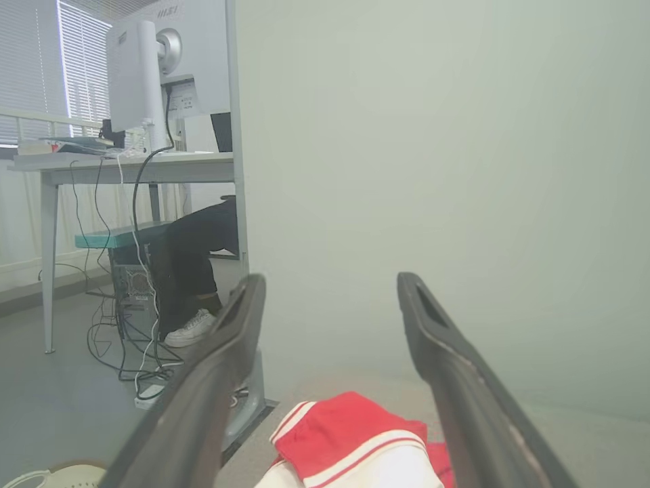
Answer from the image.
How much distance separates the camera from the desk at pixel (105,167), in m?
1.097 metres
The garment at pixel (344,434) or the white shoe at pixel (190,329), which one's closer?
the garment
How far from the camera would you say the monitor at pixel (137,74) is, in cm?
111.6 centimetres
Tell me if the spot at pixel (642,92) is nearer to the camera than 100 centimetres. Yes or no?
yes
